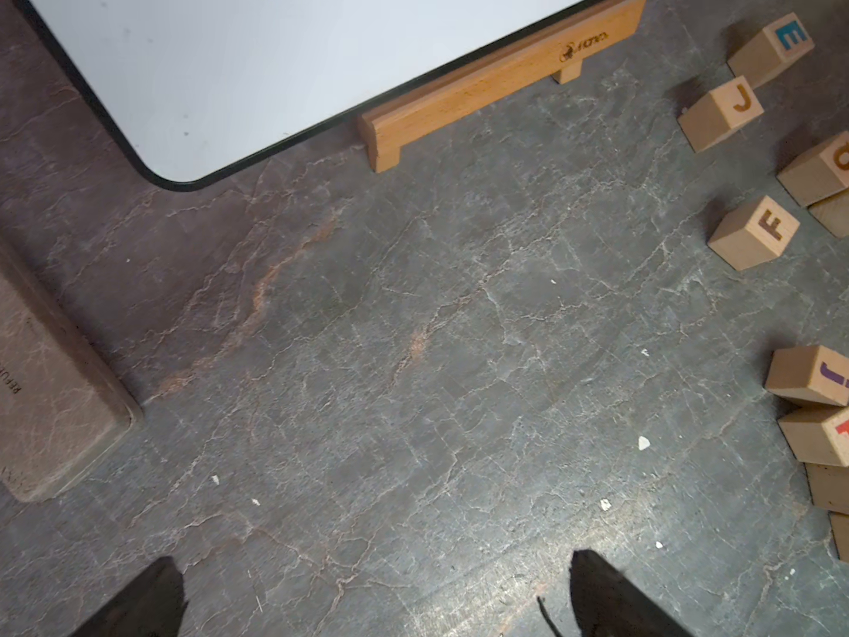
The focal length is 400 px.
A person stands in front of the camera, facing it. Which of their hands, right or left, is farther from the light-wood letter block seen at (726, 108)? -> right
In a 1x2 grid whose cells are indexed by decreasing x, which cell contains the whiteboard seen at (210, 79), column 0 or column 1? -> column 1
